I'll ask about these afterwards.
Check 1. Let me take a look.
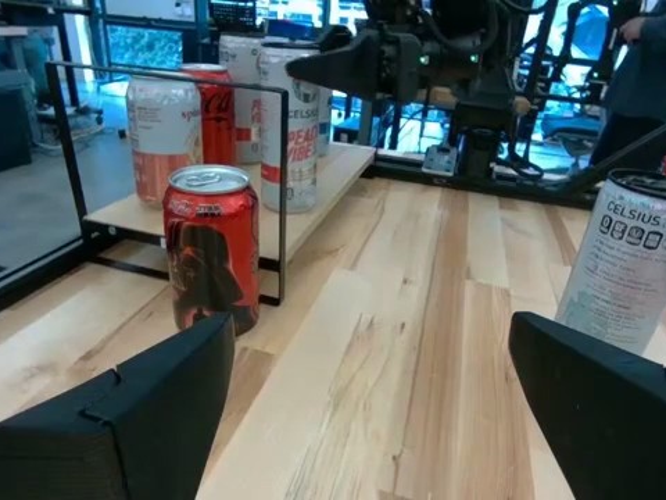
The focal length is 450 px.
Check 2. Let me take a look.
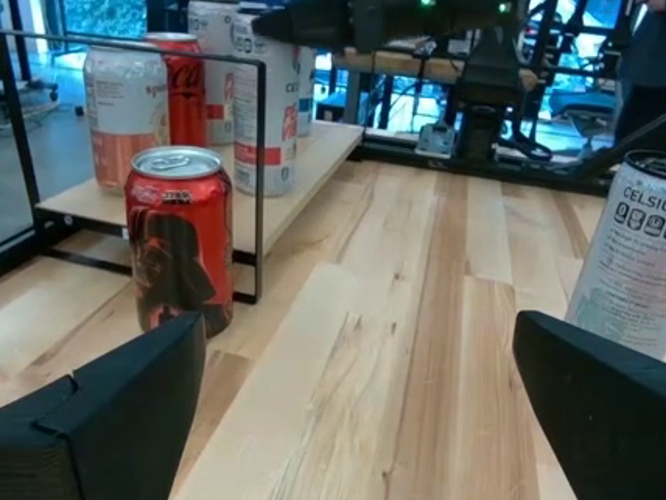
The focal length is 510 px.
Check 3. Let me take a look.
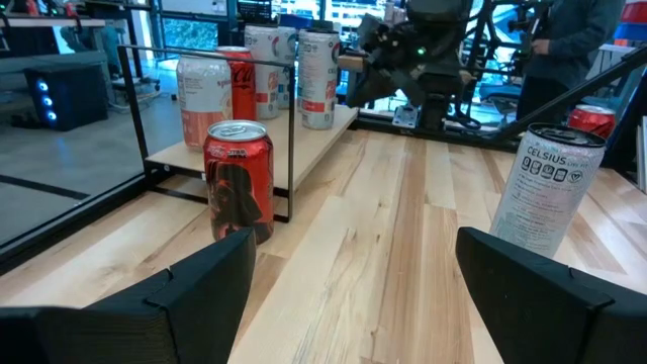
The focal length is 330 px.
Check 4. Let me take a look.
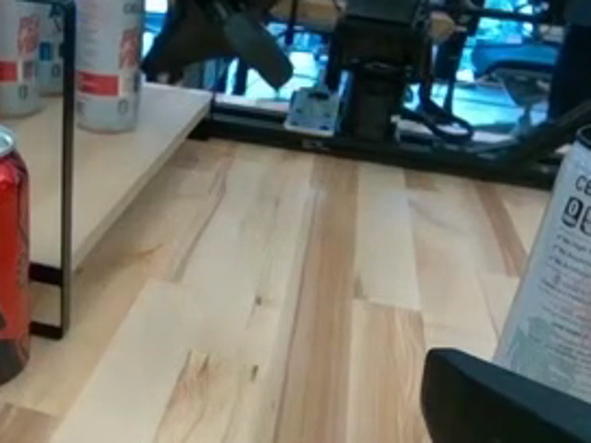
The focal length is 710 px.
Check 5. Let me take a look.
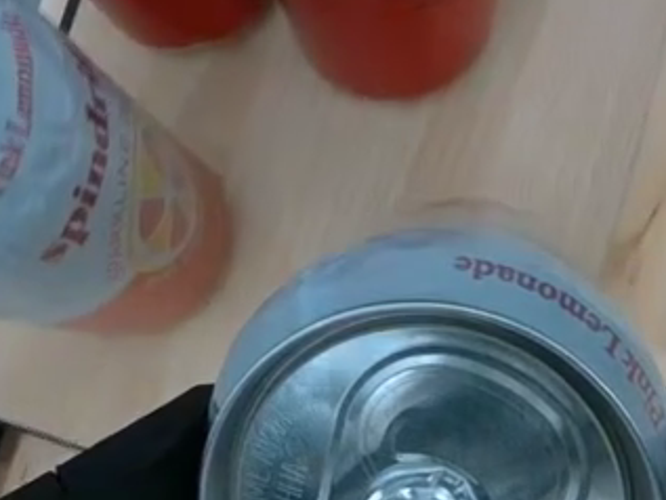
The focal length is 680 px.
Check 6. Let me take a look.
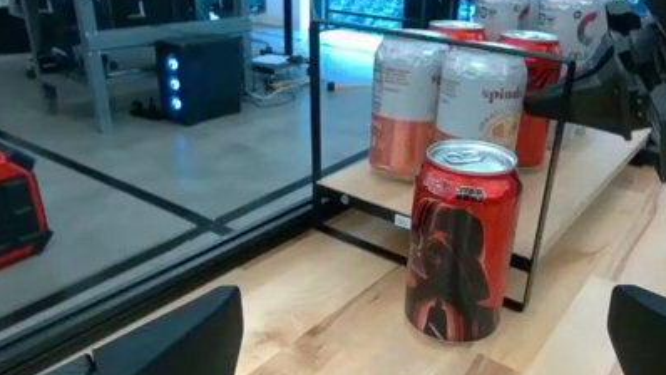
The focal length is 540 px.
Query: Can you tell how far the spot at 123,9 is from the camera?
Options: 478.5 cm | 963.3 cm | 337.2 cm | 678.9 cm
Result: 337.2 cm
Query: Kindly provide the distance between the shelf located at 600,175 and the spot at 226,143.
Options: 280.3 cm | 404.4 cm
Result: 280.3 cm
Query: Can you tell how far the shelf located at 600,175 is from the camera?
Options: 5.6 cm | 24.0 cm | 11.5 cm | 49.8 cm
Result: 49.8 cm
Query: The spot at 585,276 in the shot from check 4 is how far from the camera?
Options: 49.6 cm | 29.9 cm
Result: 29.9 cm
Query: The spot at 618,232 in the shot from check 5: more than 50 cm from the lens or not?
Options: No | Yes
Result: No
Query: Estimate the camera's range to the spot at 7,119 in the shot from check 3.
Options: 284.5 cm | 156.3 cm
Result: 284.5 cm
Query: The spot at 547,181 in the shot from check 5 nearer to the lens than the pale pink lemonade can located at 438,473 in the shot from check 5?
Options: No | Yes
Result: No
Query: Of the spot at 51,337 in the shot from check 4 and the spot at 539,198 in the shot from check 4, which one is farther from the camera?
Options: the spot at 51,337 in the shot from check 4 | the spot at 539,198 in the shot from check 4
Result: the spot at 539,198 in the shot from check 4
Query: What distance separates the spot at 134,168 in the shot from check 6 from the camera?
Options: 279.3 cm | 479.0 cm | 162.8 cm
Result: 279.3 cm
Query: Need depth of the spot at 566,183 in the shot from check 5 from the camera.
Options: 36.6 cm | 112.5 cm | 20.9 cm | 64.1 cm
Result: 20.9 cm
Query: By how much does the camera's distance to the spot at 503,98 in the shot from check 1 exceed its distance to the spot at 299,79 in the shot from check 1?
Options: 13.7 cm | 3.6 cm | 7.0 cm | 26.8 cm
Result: 26.8 cm
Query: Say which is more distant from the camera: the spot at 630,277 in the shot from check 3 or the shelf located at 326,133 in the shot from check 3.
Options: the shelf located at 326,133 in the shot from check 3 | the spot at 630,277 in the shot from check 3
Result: the shelf located at 326,133 in the shot from check 3
